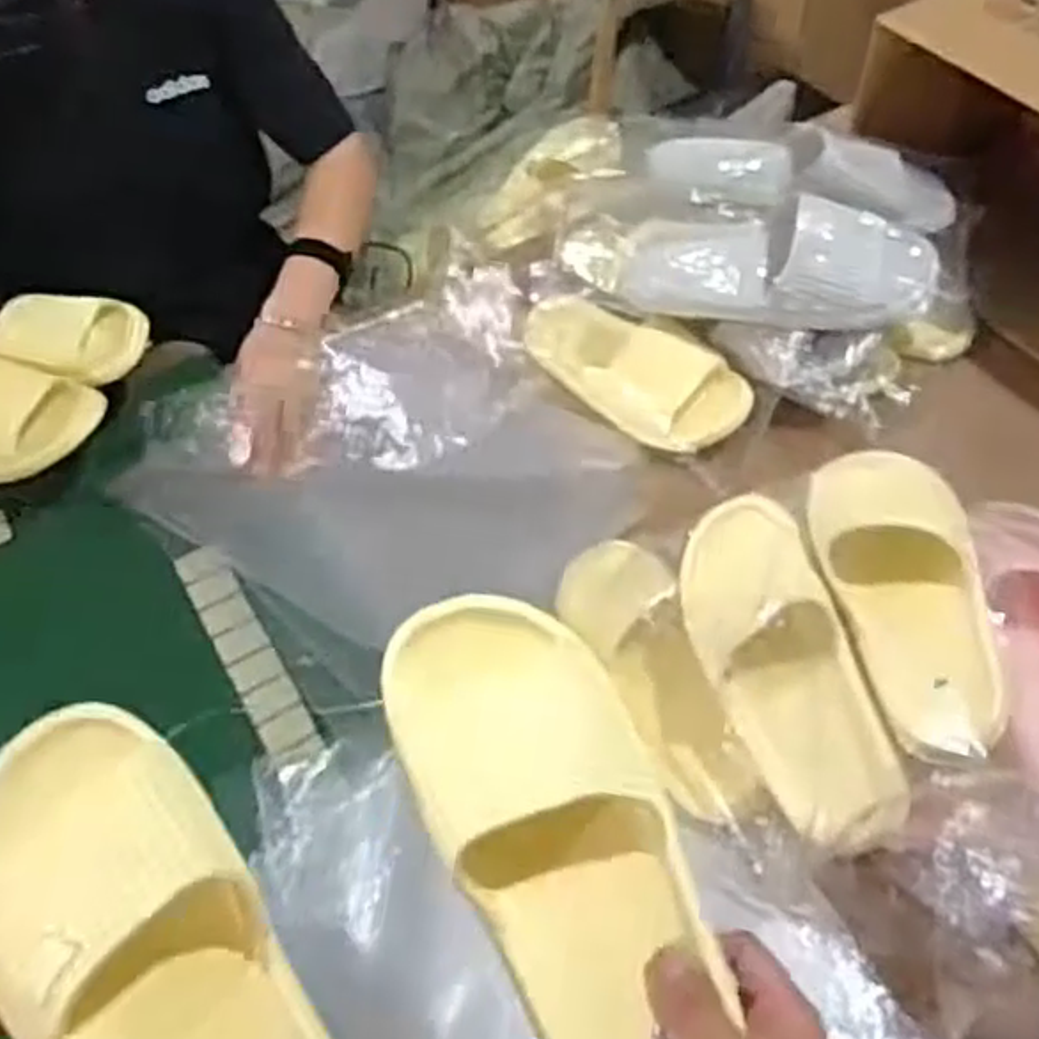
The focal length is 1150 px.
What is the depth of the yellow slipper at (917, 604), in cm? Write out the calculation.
Edge pixels: (867, 450), (948, 757)
True size parallel to the image plane ≈ 21.3 cm
Size in pixels = √((948 - 867)² + (757 - 450)²) = 318 px
Depth = focal length × true size / size in pixels = 1150 × 21.3 / 318 = 77.0 cm
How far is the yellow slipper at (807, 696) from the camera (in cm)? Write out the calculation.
Edge pixels: (710, 508), (863, 849)
True size parallel to the image plane ≈ 25.7 cm
Size in pixels = √((863 - 710)² + (849 - 508)²) = 374 px
Depth = focal length × true size / size in pixels = 1150 × 25.7 / 374 = 79.0 cm
